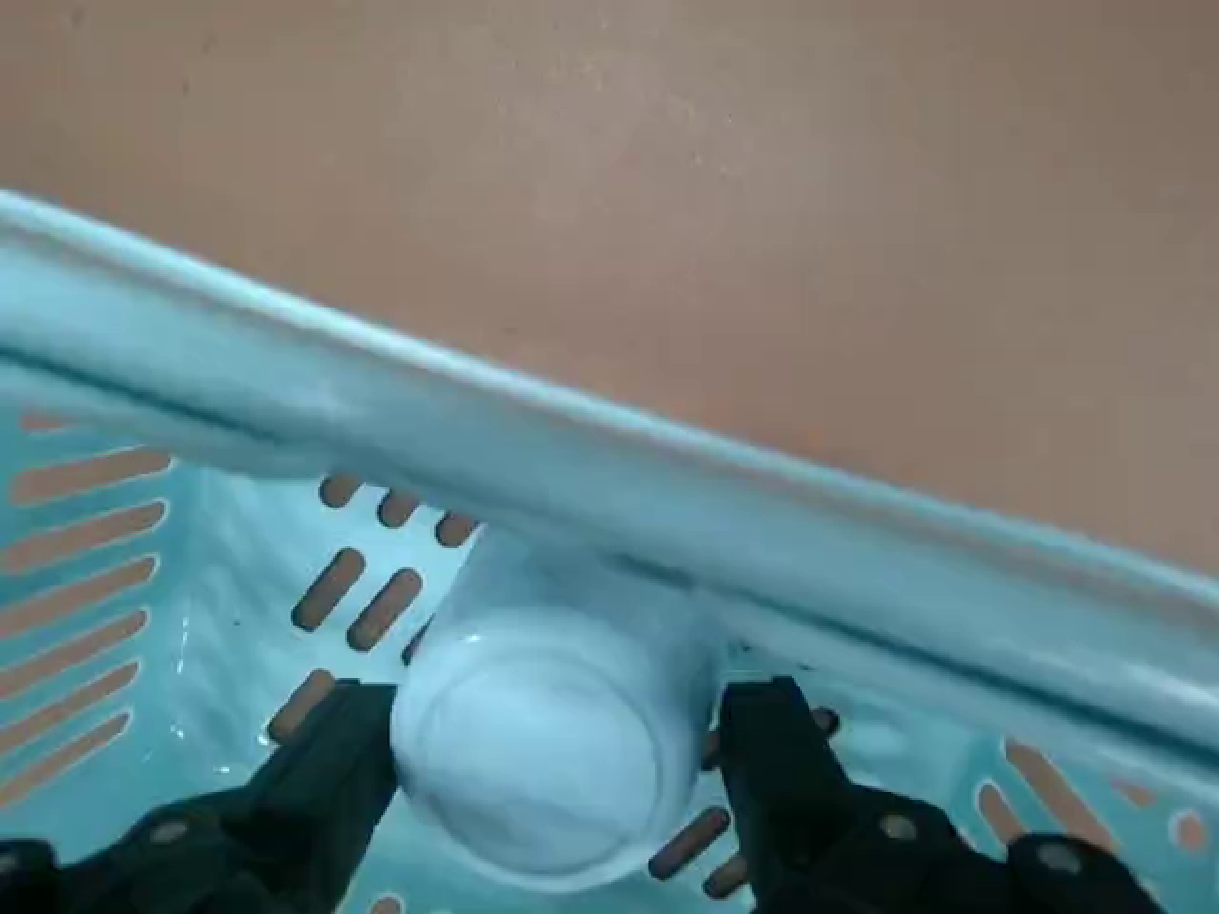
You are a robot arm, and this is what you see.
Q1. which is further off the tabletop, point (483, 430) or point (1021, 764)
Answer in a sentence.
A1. It's point (483, 430).

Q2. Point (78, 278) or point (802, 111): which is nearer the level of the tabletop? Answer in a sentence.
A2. It's point (802, 111).

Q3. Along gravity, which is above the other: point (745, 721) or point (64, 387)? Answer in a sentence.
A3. It's point (64, 387).

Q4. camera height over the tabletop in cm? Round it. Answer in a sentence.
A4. It's 20 centimetres up.

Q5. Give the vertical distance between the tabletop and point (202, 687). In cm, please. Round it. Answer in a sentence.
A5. Its height is 0 centimetres.

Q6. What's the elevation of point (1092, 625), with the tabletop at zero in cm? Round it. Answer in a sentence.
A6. It's 15 centimetres up.

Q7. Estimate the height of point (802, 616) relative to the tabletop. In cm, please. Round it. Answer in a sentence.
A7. It's 15 centimetres up.

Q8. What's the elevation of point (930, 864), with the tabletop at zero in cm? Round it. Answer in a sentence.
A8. It's 12 centimetres up.

